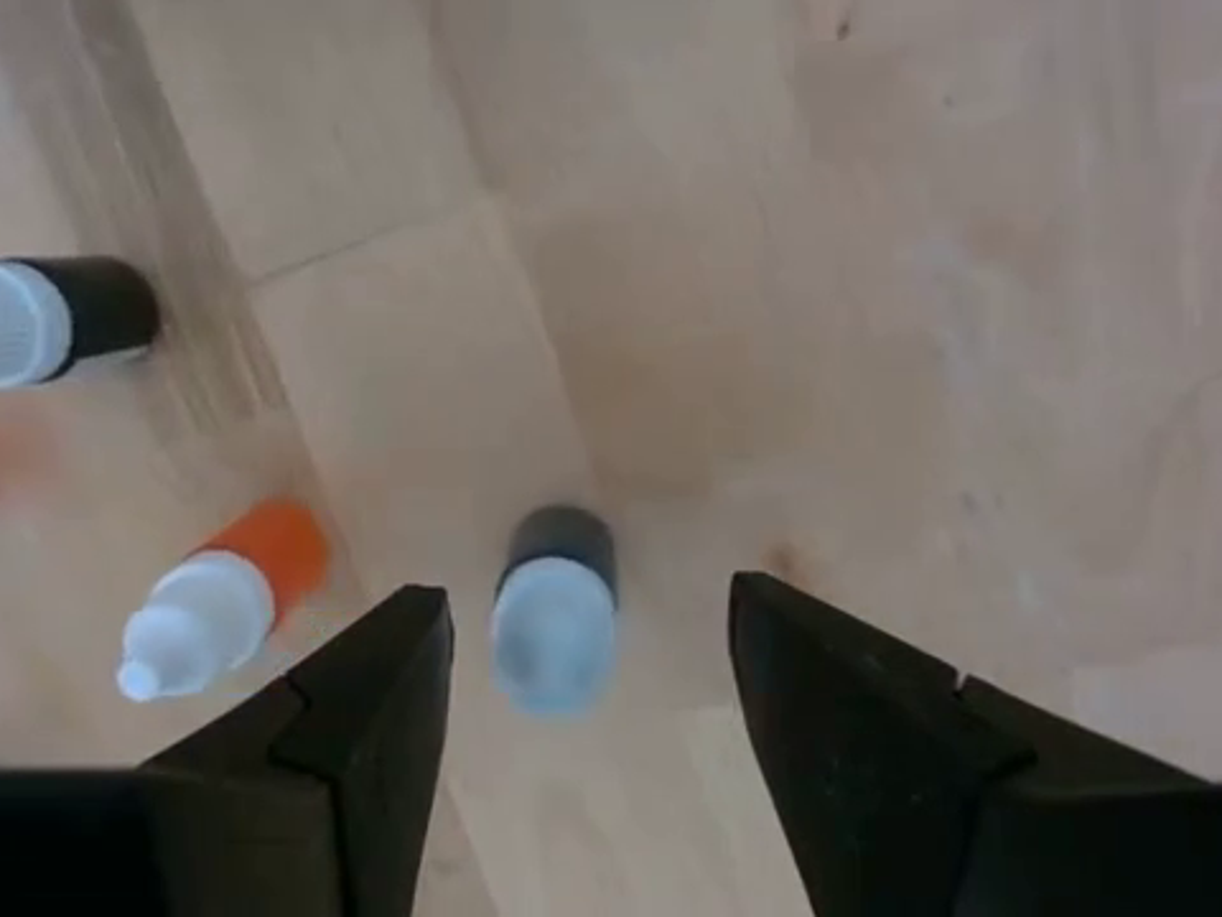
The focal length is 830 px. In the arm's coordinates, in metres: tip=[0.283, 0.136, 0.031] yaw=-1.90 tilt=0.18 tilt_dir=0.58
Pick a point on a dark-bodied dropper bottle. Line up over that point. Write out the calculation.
Dark-bodied dropper bottle: at (8, 322)
Going straight down, the gripper lands at: (592, 601)
Offset right in the picture ≈ -0.078 m
Offset up in the picture ≈ 0.036 m
Picture right, in the arm's axes = (cos(yaw), sin(yaw)) = (cos(-1.90), sin(-1.90)) = (-0.323, -0.946)
Picture up, in the arm's axes = (-sin(yaw), cos(yaw)) = (0.946, -0.323)
Move = offset right × picture right + offset up × picture up = -0.078 × (-0.323, -0.946) + 0.036 × (0.946, -0.323) = (0.059, 0.062) m
Goal = tip + move = (0.283, 0.136) + (0.059, 0.062) = (0.342, 0.198) m
Length of the move = √(0.059² + 0.062²) = 0.086 m
Lined up before the move (within 0.02 m)? 0.086 ≥ 0.02, so no
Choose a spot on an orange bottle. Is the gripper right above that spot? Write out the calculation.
Orange bottle: at (207, 620)
Going straight down, the gripper lands at: (592, 601)
Offset right in the picture ≈ -0.052 m
Offset up in the picture ≈ -0.004 m
Picture right, in the arm's axes = (cos(yaw), sin(yaw)) = (cos(-1.90), sin(-1.90)) = (-0.323, -0.946)
Picture up, in the arm's axes = (-sin(yaw), cos(yaw)) = (0.946, -0.323)
Move = offset right × picture right + offset up × picture up = -0.052 × (-0.323, -0.946) + (-0.004) × (0.946, -0.323) = (0.013, 0.050) m
Goal = tip + move = (0.283, 0.136) + (0.013, 0.050) = (0.296, 0.186) m
Length of the move = √(0.013² + 0.050²) = 0.052 m
Lined up (within 0.02 m)? 0.052 ≥ 0.02, so no
